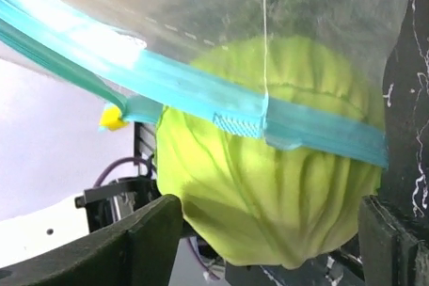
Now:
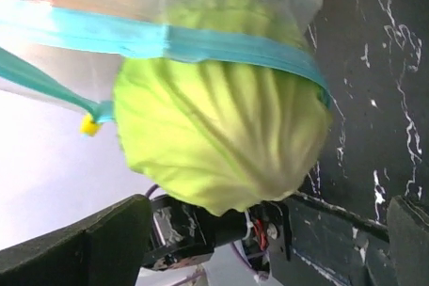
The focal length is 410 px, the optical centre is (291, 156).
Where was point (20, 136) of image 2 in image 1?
out of view
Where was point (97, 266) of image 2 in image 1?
on the gripper
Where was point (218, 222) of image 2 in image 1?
hidden
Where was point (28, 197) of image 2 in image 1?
out of view
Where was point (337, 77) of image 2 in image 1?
hidden
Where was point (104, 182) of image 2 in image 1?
[56, 141]
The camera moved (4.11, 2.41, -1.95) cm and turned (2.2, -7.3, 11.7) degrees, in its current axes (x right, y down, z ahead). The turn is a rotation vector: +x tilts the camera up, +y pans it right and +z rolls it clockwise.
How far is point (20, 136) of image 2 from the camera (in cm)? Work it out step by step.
In image 1: out of view, so can't triangulate
Estimated depth ≈ 65.2 cm
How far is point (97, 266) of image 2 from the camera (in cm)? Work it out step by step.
In image 1: it moves with the camera, so can't triangulate
Estimated depth ≈ 10.5 cm
